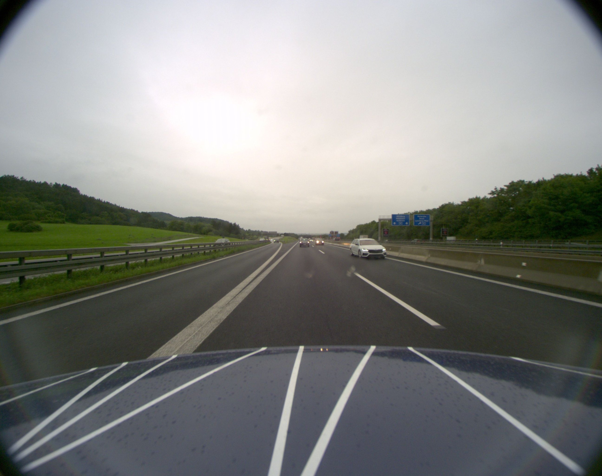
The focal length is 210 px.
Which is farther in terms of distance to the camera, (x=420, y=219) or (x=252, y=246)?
(x=420, y=219)

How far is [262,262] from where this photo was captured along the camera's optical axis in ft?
49.4

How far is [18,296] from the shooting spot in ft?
20.2

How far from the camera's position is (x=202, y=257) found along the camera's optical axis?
55.4ft

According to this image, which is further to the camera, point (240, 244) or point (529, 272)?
point (240, 244)

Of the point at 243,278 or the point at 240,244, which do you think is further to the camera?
the point at 240,244

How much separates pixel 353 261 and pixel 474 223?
57.2m

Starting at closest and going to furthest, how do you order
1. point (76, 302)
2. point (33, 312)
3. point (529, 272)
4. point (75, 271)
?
point (33, 312)
point (76, 302)
point (529, 272)
point (75, 271)

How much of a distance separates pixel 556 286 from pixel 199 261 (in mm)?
17786

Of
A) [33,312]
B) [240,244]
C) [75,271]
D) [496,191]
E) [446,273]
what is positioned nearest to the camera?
[33,312]

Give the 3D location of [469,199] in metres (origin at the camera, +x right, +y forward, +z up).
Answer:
(47.39, 59.96, 11.57)

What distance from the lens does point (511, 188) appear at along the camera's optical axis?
47.9 meters

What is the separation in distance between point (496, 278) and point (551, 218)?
43559mm

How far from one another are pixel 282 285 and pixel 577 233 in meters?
52.4

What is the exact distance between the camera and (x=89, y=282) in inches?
311

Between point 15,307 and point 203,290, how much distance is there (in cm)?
432

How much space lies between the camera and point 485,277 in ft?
26.7

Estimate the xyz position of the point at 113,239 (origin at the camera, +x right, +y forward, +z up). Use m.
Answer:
(-52.98, 59.38, 0.28)

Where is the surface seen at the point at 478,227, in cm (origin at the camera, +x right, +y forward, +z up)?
(4292, 5143, 319)

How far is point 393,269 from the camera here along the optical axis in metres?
10.6

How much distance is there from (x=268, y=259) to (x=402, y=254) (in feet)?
33.8

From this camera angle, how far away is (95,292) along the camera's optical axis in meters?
7.33

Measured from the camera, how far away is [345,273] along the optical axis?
9.79 metres
